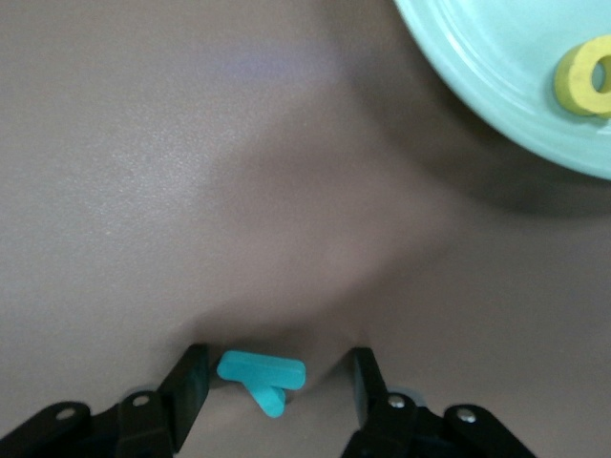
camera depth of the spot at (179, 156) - 0.14 m
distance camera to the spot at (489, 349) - 0.15 m
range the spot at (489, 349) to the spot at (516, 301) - 0.02 m
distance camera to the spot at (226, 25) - 0.13 m
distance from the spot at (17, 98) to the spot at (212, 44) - 0.07 m
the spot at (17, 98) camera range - 0.13 m
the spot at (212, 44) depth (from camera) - 0.13 m
